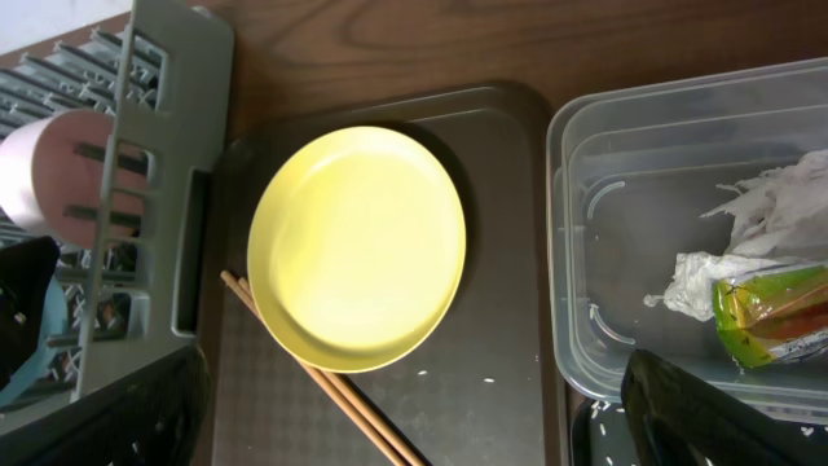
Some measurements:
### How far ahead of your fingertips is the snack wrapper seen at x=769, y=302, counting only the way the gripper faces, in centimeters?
10.6 cm.

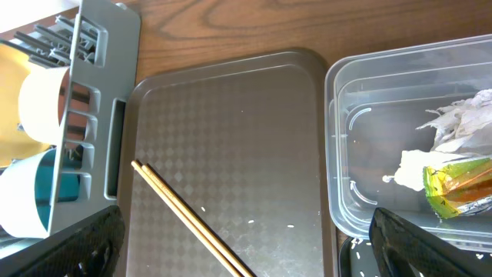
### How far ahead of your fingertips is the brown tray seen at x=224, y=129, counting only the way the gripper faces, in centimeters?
23.5 cm.

